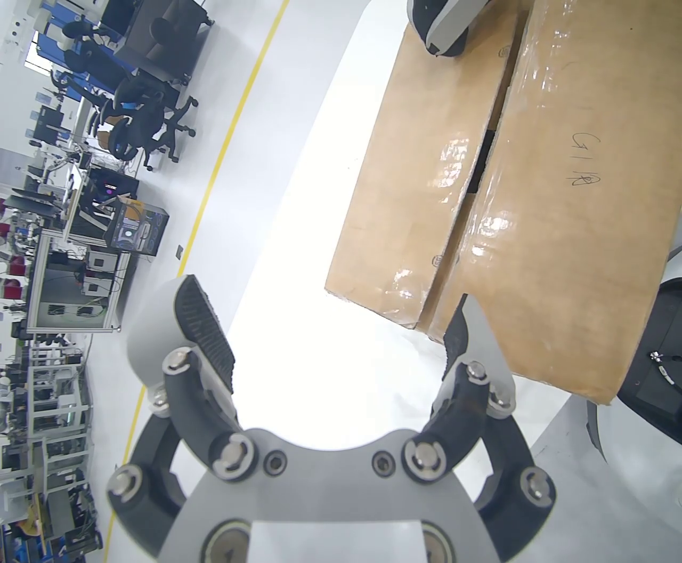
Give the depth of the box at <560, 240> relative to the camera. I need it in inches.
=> 6.4 inches
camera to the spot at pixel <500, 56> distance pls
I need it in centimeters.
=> 19.1 centimeters
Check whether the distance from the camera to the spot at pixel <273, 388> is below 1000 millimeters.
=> Yes
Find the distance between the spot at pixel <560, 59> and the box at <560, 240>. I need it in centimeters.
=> 14.0 centimeters
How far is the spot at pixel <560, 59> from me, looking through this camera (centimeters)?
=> 16.7 centimeters
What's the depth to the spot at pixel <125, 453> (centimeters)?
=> 252.1 centimeters
